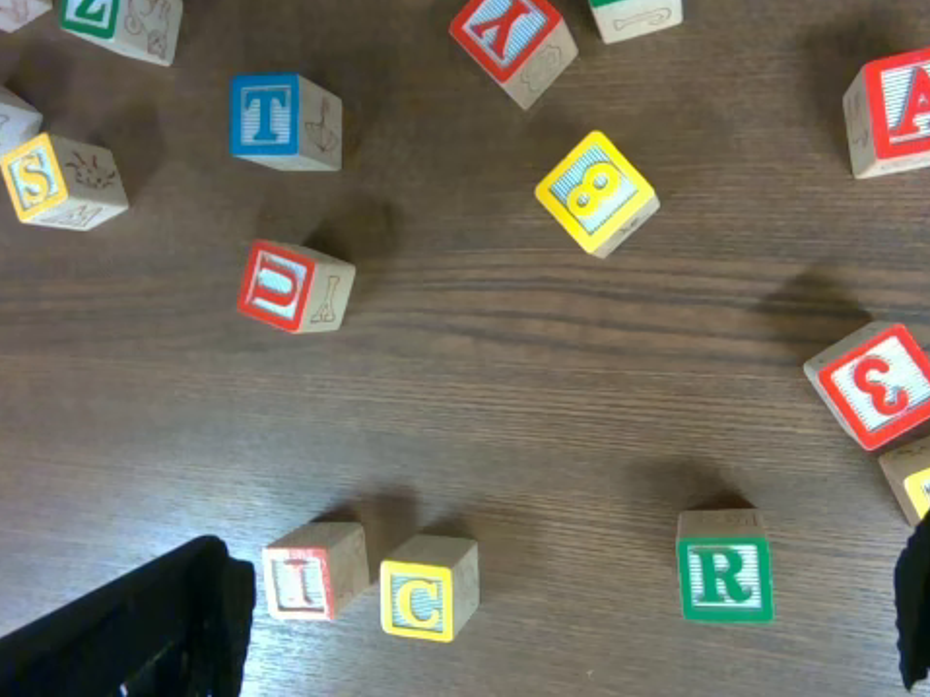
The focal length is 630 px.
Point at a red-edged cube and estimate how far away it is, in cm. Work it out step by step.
Pixel: (878, 383)
Endpoints: (834, 413), (923, 354)
Span in the image = sqrt((923 - 834)**2 + (413 - 354)**2) = 107 px
Actual span ~ 3.2 cm
Depth = focal length * actual span / span in the image = 630 * 3.2 / 107 = 18.8 cm
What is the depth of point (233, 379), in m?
0.290
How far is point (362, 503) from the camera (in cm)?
27.8
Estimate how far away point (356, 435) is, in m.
0.277
